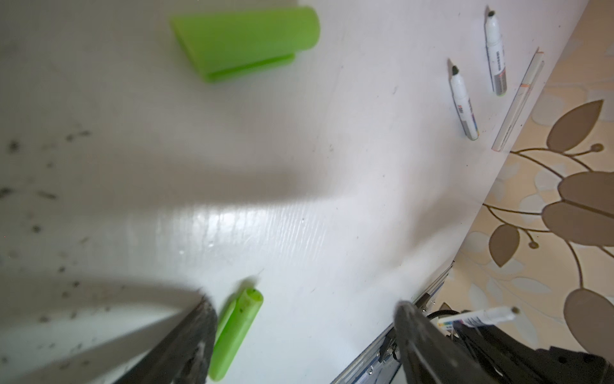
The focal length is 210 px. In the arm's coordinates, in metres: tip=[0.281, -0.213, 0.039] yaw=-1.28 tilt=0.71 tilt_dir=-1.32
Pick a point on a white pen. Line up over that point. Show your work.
White pen: pixel (461, 96)
Where the gripper would land: (268, 273)
Error right in the picture ≈ 0.177 m
Error up in the picture ≈ 0.072 m
Picture right, in the arm's axes = (cos(yaw), sin(yaw)) = (cos(-1.28), sin(-1.28)) = (0.287, -0.958)
Picture up, in the arm's axes = (-sin(yaw), cos(yaw)) = (0.958, 0.287)
Move = error right × picture right + error up × picture up = 0.177 × (0.287, -0.958) + 0.072 × (0.958, 0.287) = (0.120, -0.149) m
Target = tip + move = (0.281, -0.213) + (0.120, -0.149) = (0.401, -0.362) m
Length of the move = √(0.120² + (-0.149)²) = 0.191 m
Lined up to begin with (within 0.02 m)? 0.191 ≥ 0.02, so no
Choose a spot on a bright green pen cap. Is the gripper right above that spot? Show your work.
Bright green pen cap: pixel (233, 44)
Where the gripper would land: (268, 273)
Error right in the picture ≈ -0.009 m
Error up in the picture ≈ 0.095 m
Picture right, in the arm's axes = (cos(yaw), sin(yaw)) = (cos(-1.28), sin(-1.28)) = (0.287, -0.958)
Picture up, in the arm's axes = (-sin(yaw), cos(yaw)) = (0.958, 0.287)
Move = error right × picture right + error up × picture up = -0.009 × (0.287, -0.958) + 0.095 × (0.958, 0.287) = (0.088, 0.036) m
Target = tip + move = (0.281, -0.213) + (0.088, 0.036) = (0.369, -0.177) m
Length of the move = √(0.088² + 0.036²) = 0.095 m
Lined up (within 0.02 m)? 0.095 ≥ 0.02, so no
